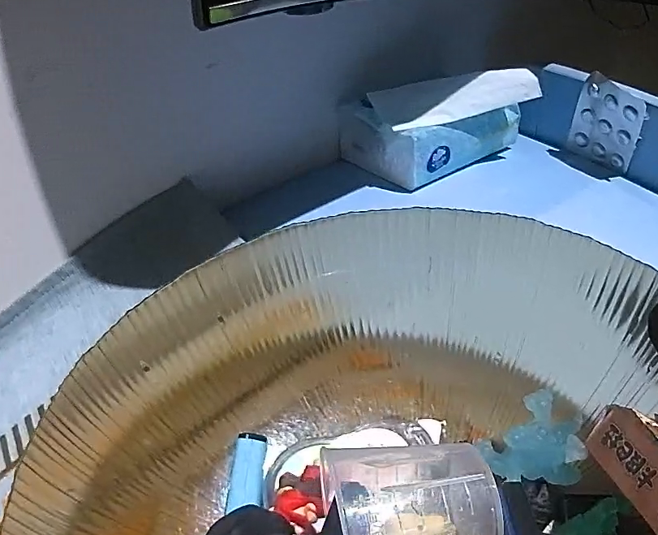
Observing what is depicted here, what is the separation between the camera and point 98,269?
325 mm

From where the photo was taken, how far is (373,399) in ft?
0.732

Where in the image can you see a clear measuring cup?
(412, 524)

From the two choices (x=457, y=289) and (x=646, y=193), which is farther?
(x=646, y=193)

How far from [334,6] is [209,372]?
294 mm

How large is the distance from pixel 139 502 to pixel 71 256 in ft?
0.686

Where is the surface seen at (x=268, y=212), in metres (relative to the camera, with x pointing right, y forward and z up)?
(-0.045, 0.369, 0.042)

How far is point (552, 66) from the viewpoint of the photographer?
416 mm

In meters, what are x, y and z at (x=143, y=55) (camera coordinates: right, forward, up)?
(-0.125, 0.290, 0.141)

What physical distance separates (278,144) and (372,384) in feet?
0.754

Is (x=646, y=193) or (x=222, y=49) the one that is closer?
(x=222, y=49)

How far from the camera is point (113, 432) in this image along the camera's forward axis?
0.168m

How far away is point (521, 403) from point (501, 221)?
84 mm

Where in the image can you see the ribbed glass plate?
[303, 280]

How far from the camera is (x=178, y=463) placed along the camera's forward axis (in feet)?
0.618

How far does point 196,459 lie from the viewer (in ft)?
0.642

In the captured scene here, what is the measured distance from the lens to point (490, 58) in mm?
489

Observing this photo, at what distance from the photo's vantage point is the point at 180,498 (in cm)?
18.2

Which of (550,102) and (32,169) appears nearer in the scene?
(32,169)
